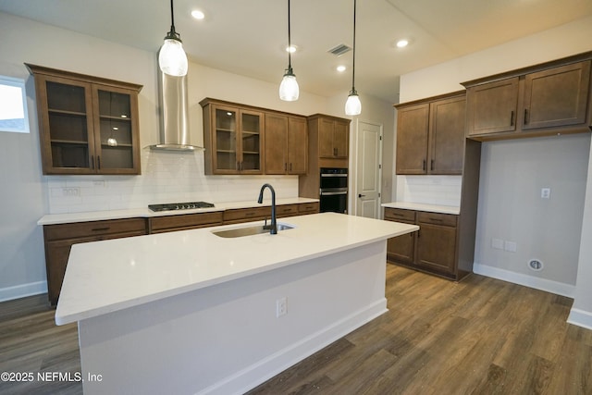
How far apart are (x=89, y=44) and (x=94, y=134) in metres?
1.08

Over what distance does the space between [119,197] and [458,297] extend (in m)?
4.09

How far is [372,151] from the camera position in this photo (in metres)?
5.26

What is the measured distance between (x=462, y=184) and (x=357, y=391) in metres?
2.54

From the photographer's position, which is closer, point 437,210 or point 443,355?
point 443,355

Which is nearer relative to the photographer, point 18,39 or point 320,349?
point 320,349

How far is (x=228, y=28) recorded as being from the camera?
276 cm

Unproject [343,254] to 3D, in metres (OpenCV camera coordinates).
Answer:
(0.38, 0.46, 2.09)

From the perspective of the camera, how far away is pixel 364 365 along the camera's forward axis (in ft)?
5.99

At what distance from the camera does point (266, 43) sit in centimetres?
308

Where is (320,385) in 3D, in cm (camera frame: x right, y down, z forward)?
(15, 119, 165)

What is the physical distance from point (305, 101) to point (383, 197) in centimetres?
258

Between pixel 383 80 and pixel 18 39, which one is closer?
pixel 18 39

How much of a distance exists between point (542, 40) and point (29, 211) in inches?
228

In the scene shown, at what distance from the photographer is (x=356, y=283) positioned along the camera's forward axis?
7.35ft

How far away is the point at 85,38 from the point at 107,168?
1488 millimetres

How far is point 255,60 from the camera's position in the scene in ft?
11.7

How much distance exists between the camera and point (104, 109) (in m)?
2.87

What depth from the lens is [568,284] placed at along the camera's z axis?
111 inches

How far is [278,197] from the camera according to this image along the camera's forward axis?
4.66 m

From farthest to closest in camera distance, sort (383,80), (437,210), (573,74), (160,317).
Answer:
(383,80), (437,210), (573,74), (160,317)

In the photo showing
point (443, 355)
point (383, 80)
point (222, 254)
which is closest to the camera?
point (222, 254)

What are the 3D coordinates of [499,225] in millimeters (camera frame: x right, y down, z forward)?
(2584, 352, 3303)
